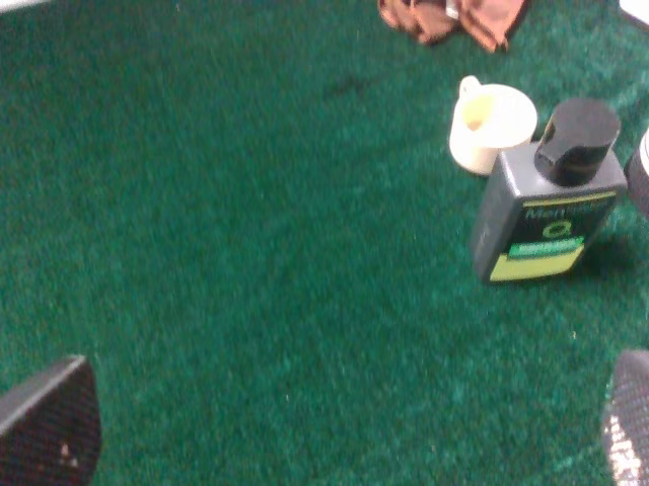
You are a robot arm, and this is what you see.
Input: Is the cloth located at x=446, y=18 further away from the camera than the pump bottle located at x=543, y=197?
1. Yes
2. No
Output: 1
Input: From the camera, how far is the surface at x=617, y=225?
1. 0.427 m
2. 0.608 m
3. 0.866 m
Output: 1
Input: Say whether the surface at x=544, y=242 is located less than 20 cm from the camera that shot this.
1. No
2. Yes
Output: 1
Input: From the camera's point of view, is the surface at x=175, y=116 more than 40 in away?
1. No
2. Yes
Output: 1
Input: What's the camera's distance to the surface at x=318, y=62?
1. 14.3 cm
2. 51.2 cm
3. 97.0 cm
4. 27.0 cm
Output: 2
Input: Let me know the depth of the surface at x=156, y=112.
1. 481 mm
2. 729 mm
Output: 1
